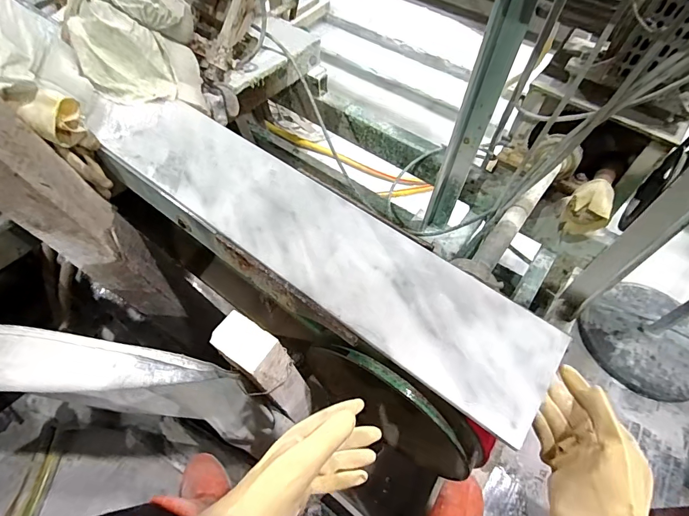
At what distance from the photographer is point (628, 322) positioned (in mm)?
1353

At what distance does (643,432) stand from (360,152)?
1411 millimetres

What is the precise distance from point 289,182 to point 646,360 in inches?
53.49

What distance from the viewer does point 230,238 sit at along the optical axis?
521 millimetres

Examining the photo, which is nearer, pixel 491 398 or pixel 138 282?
pixel 491 398

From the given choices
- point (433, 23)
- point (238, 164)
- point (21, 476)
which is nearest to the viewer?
point (238, 164)

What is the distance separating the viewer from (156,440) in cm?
106.2

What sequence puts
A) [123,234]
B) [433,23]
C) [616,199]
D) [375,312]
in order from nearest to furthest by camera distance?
[375,312] < [123,234] < [616,199] < [433,23]

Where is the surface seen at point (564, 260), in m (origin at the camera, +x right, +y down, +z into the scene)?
(0.573, 0.006, 1.025)

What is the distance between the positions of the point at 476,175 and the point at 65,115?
0.867 meters

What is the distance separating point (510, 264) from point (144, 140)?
1297 millimetres

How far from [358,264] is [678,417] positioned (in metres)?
1.347

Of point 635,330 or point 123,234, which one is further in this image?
point 635,330

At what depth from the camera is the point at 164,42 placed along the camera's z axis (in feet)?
2.217

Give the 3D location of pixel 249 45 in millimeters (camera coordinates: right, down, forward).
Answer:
(-213, -476, 880)

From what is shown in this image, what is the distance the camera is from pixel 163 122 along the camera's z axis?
2.135 feet

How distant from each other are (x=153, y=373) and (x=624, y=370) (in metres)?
1.402

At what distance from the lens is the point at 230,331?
18.80 inches

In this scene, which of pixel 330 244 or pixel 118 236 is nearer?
pixel 330 244

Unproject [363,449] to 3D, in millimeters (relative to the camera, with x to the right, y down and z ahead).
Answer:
(22, 214, 439)

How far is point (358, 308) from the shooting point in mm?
463

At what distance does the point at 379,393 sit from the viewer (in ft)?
2.239

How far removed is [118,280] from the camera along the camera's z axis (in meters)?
0.711
